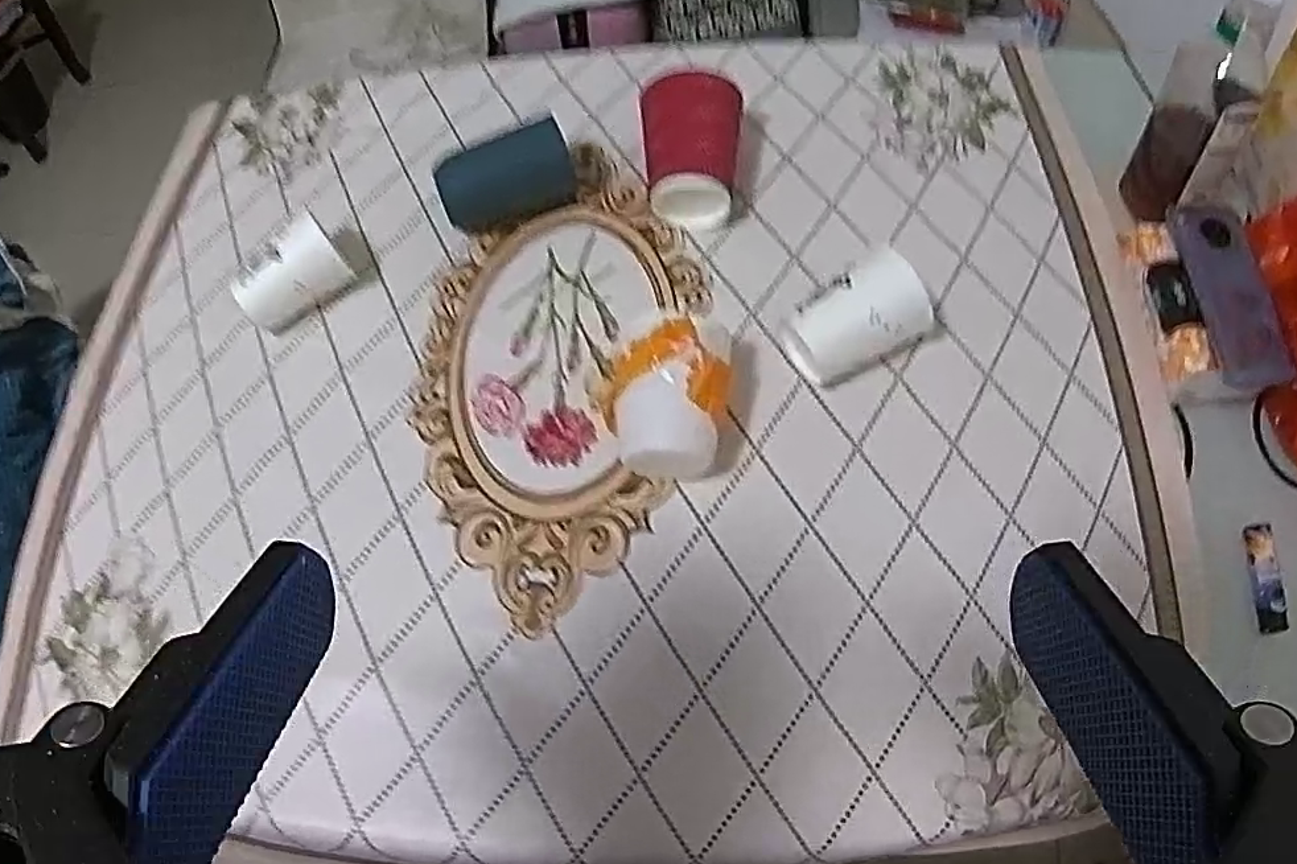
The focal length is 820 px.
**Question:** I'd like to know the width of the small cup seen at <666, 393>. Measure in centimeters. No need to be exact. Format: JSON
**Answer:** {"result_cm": 8}

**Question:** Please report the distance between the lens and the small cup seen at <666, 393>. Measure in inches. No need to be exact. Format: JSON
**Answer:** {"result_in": 19}

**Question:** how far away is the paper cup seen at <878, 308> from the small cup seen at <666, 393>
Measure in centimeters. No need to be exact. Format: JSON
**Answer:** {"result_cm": 15}

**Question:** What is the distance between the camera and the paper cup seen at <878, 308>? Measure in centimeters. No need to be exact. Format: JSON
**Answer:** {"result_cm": 52}

